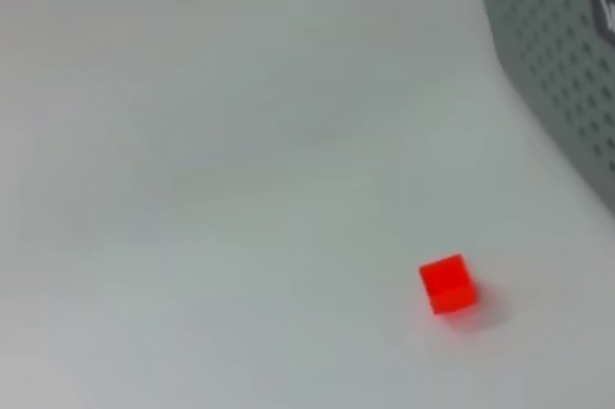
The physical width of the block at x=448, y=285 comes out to 1.7 cm.
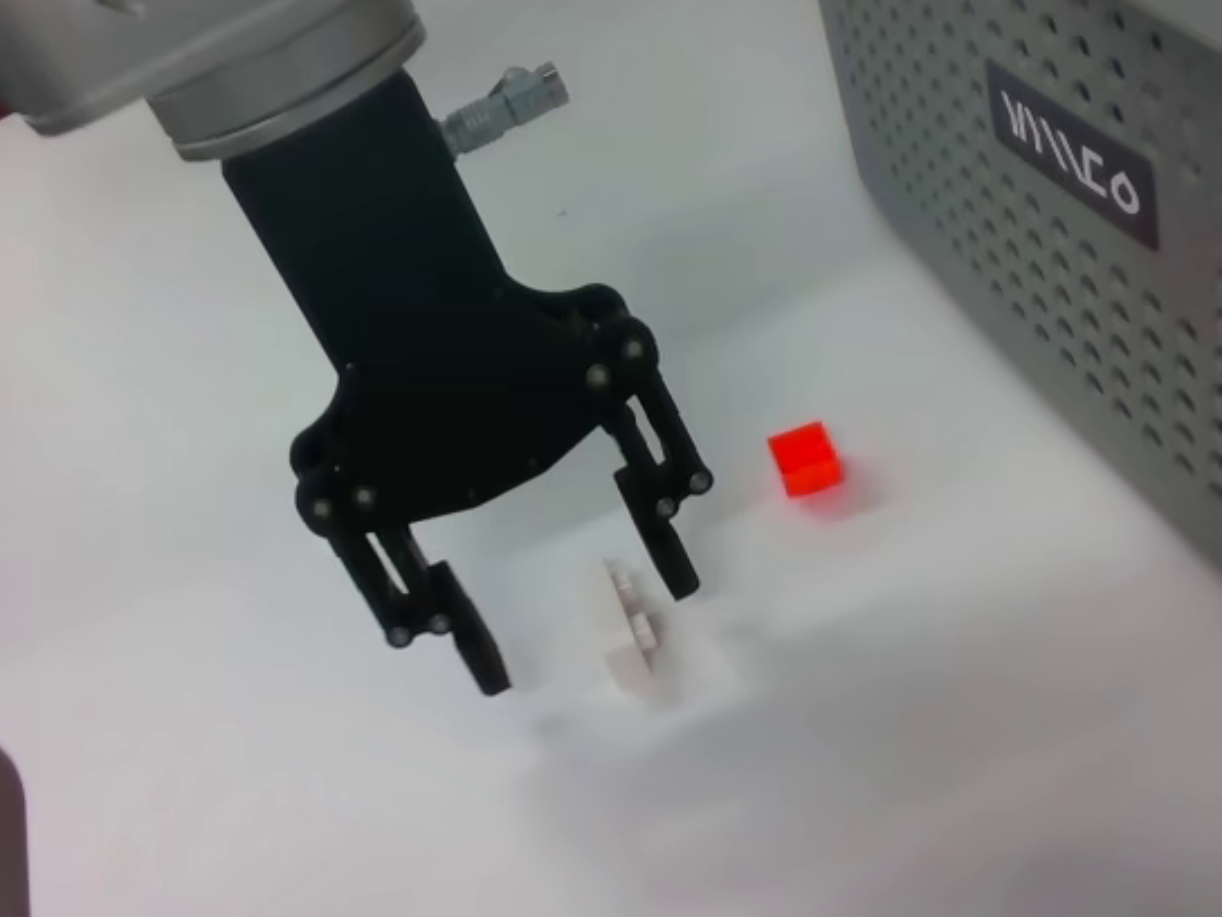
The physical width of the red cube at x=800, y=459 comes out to 1.5 cm.
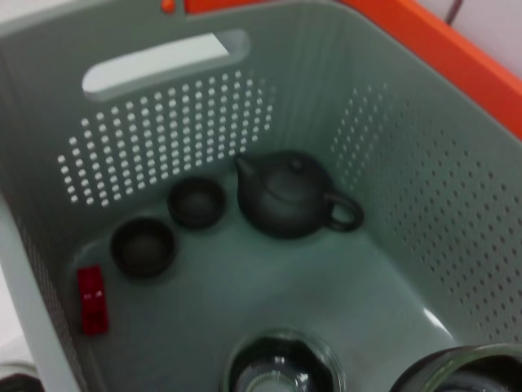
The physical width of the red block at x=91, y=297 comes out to 1.6 cm.
